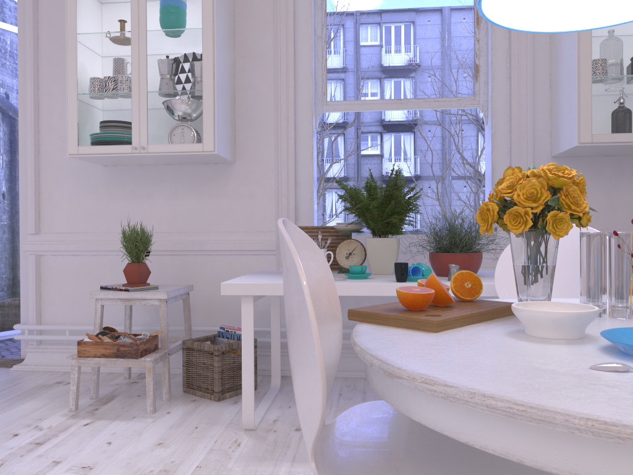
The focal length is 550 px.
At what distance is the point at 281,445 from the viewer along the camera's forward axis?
2.12 m

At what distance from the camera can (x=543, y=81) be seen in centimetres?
306

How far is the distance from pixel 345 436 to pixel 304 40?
2677 mm

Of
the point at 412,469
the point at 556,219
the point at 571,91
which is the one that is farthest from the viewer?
the point at 571,91

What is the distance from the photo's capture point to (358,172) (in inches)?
256

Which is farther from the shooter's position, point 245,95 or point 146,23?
point 245,95

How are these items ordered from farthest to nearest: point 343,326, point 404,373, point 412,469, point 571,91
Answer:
point 343,326, point 571,91, point 412,469, point 404,373

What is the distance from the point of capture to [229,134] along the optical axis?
3116mm

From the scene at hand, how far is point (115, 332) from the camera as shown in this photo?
2597 mm

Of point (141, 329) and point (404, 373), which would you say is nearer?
point (404, 373)

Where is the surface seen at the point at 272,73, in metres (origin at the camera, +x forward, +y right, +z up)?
(3.21, -0.26, 0.96)

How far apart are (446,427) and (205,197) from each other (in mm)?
2721

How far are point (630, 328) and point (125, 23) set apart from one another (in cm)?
280

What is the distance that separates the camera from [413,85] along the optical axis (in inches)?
129

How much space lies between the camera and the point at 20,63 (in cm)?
342

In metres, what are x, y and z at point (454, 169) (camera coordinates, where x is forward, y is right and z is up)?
(6.38, 1.61, 0.80)

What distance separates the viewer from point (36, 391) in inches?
113

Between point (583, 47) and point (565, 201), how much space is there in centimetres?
189

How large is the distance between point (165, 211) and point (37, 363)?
1220mm

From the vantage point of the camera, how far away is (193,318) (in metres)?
3.27

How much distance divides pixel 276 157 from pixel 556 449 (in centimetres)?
274

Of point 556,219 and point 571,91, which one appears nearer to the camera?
point 556,219

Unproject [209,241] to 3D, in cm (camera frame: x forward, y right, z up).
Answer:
(324, -63, -2)
